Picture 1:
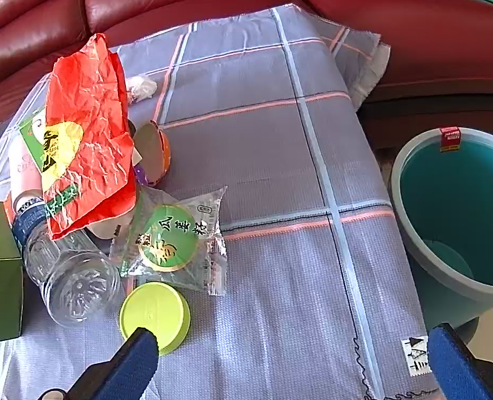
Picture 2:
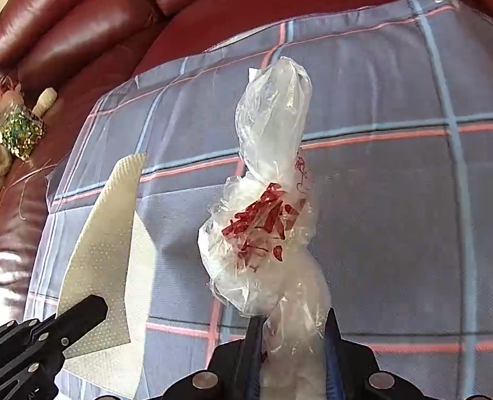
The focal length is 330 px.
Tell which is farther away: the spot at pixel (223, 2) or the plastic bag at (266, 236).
the spot at pixel (223, 2)
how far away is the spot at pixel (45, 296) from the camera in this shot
37.6cm
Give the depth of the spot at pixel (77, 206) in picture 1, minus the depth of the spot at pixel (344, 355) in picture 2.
12.3cm
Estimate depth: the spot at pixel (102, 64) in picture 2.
82.7cm
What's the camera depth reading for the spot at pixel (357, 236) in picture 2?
20.2cm
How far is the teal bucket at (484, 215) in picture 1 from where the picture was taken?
40.2cm
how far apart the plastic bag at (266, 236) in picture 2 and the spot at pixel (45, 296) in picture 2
40.7cm
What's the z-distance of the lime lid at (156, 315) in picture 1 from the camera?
22.0cm
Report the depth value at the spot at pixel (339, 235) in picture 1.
24.0cm
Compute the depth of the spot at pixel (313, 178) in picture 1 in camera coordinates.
27.8cm
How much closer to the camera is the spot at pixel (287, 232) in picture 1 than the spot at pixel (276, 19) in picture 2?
23.8cm
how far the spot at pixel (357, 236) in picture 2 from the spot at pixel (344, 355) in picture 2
13.2cm
